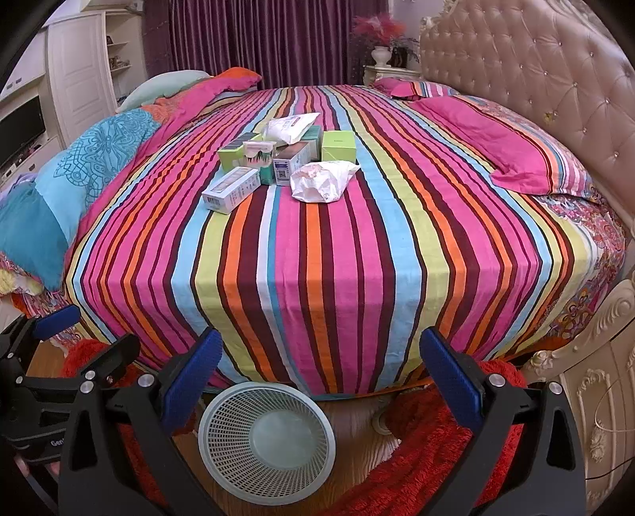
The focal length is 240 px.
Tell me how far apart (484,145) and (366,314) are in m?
0.572

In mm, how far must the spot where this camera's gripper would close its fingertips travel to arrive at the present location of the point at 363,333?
185

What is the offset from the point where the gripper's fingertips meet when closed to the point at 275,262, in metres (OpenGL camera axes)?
(-0.053, 0.036, -0.143)

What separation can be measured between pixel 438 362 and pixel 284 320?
214mm

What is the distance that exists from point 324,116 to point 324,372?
691mm

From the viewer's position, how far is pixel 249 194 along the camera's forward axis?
14.07 inches

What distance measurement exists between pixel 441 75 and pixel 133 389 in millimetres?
1742

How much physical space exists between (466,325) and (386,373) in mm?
160

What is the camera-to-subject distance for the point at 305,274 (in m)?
0.263

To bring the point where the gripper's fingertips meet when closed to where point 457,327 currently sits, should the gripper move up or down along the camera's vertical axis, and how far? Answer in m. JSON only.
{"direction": "down", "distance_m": 0.057}

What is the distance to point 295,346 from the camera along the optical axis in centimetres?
31.4

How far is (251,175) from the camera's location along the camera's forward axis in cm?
34.1

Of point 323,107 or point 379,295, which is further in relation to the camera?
point 323,107

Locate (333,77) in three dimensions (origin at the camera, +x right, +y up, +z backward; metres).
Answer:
(0.130, 2.132, -2.221)

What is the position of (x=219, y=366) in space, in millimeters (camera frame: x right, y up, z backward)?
(-169, -174, -353)

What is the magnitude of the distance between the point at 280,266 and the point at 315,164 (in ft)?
0.510

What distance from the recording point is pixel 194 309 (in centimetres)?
27.3

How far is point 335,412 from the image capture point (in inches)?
21.93

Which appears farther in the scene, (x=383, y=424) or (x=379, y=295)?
(x=383, y=424)

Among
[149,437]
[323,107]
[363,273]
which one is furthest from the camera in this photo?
[323,107]

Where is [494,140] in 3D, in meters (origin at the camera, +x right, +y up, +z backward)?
(0.456, 0.321, -0.463)

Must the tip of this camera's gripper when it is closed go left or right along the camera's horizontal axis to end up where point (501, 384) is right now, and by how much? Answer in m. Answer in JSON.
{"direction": "right", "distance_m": 0.061}

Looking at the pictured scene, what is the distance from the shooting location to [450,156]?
1.477 ft

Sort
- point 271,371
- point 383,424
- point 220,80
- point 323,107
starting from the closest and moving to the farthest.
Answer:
1. point 271,371
2. point 383,424
3. point 323,107
4. point 220,80

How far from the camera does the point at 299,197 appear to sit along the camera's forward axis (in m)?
0.331

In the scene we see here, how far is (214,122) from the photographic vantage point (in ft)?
2.386
